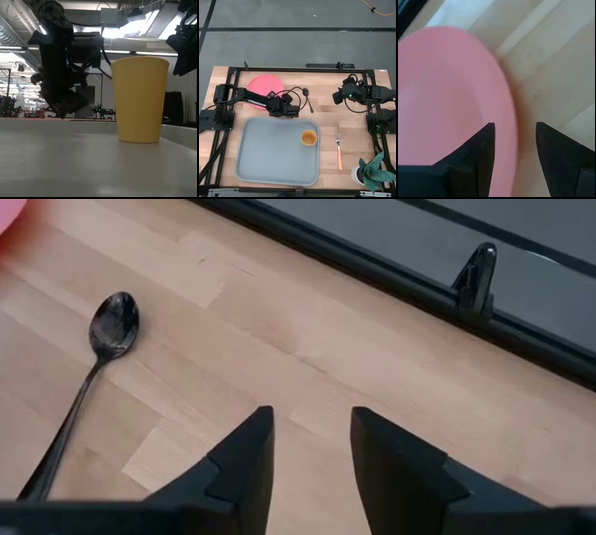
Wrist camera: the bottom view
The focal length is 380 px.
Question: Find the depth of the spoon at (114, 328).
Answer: 11.4 inches

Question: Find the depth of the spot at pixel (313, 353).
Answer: 12.3 inches

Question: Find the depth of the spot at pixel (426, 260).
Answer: 47.8 inches

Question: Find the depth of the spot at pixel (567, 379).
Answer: 12.6 inches

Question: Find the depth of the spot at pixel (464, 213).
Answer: 54.6 inches

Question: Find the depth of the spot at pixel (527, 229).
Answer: 54.5 inches

